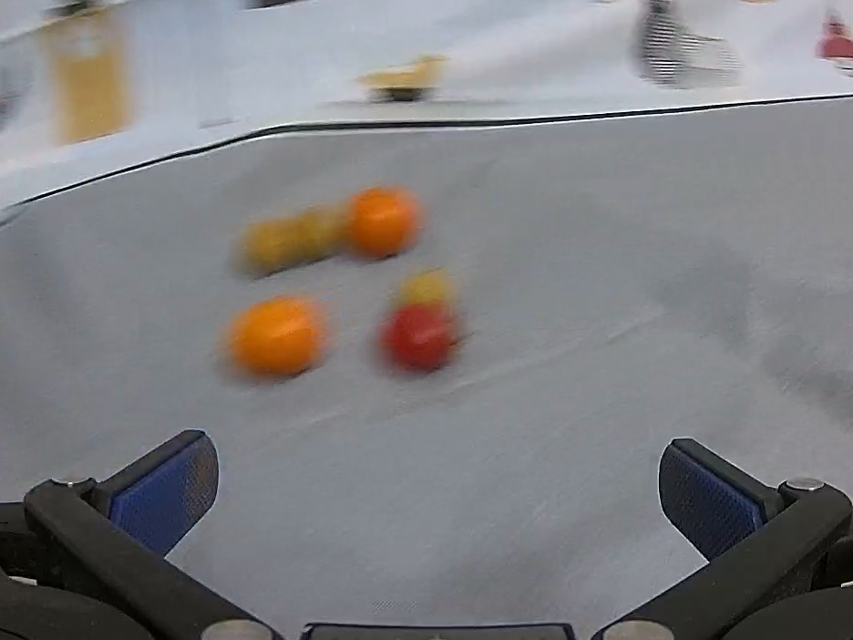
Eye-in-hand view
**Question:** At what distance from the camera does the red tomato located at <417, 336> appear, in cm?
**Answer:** 28.8 cm

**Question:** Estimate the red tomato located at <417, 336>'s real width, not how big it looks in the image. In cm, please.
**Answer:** 3.3 cm

